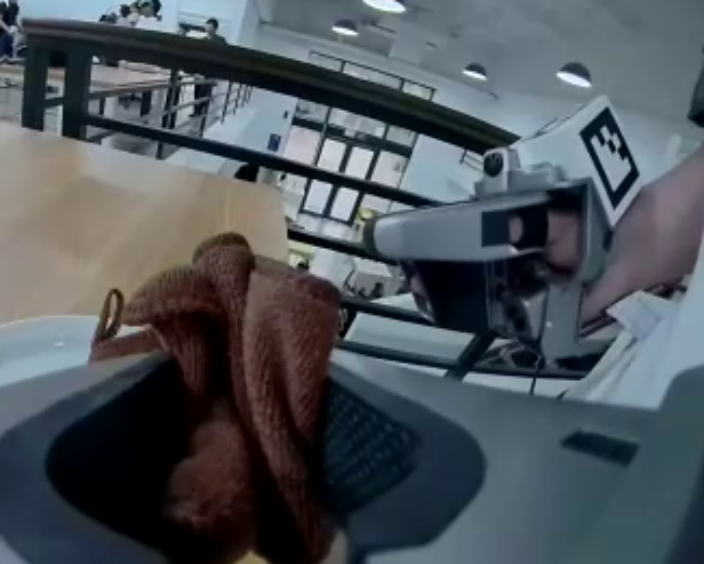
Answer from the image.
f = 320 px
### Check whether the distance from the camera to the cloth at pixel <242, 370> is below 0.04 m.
No

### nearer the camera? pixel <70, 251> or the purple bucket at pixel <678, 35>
No purple bucket visible

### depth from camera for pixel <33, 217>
0.266 m

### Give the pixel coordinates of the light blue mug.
No light blue mug in this image

